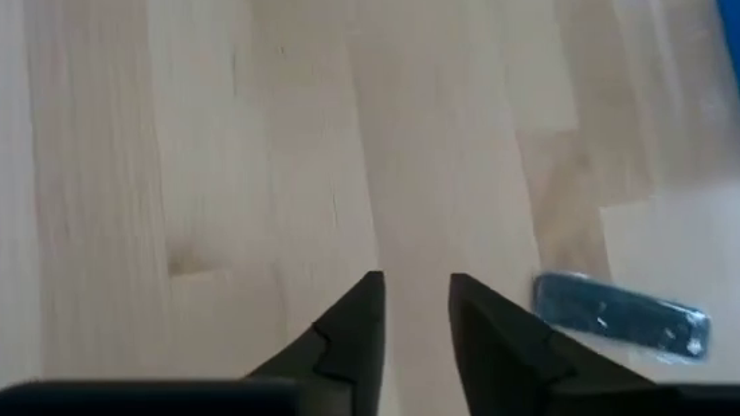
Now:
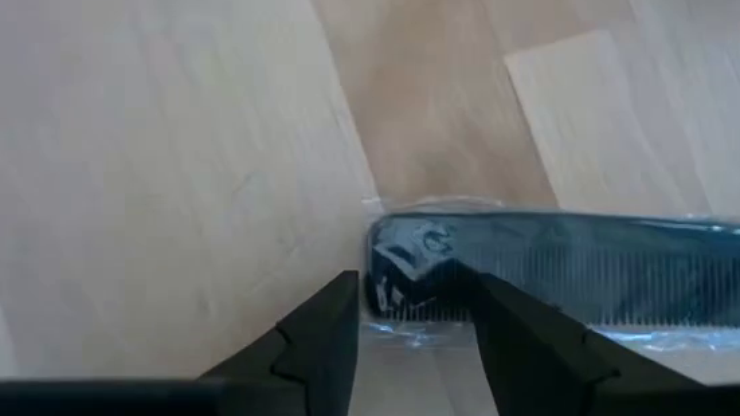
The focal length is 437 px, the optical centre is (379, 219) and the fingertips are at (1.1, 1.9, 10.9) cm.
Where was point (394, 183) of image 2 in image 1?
[547, 259]
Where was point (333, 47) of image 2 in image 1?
[529, 189]
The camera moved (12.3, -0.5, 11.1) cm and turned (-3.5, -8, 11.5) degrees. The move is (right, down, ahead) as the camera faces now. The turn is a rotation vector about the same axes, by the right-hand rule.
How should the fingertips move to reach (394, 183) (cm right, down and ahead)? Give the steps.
Same point in image 1: (547, 259)
Lens distortion: small
Corrected for the turn = (547, 259) rotated by (3.5, 8, -11.5) degrees = (623, 191)
Parallax in x = 623 - 394 = 229 px
Pixels from centre = 623 - 379 = 244 px
Depth = (focal length * move right - pixels from centre * move ahead) / parallax = (437 * 12.3 - 244 * 11.1) / 229 = (5375.1 - 2708.4) / 229 = 2666.7 / 229 = 11.6 cm
Right of the camera = (x - centre x) * depth / focal length = (394 - 379) * 11.6 / 437 = 0.4 cm
Down from the camera = (y - centre y) * depth / focal length = (183 - 219) * 11.6 / 437 = -1.0 cm
Offset = (right, down, depth) - fingertips = (0.4, -1.0, 11.6) - (1.1, 1.9, 10.9) = (-0.7, -2.9, 0.7) cm
Is that point where the fingertips would close? no
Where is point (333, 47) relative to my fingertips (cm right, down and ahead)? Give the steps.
Same point in image 1: (529, 189)
Lens distortion: small
Corrected for the turn = (529, 189) rotated by (3.5, 8, -11.5) degrees = (590, 122)
Parallax in x = 590 - 333 = 257 px
Pixels from centre = 590 - 379 = 211 px
Depth = (focal length * move right - pixels from centre * move ahead) / parallax = (437 * 12.3 - 211 * 11.1) / 257 = (5375.1 - 2342.1) / 257 = 3033 / 257 = 11.8 cm
Right of the camera = (x - centre x) * depth / focal length = (333 - 379) * 11.8 / 437 = -1.2 cm
Down from the camera = (y - centre y) * depth / focal length = (47 - 219) * 11.8 / 437 = -4.6 cm
Offset = (right, down, depth) - fingertips = (-1.2, -4.6, 11.8) - (1.1, 1.9, 10.9) = (-2.3, -6.5, 0.9) cm
Is that point where the fingertips would close? no
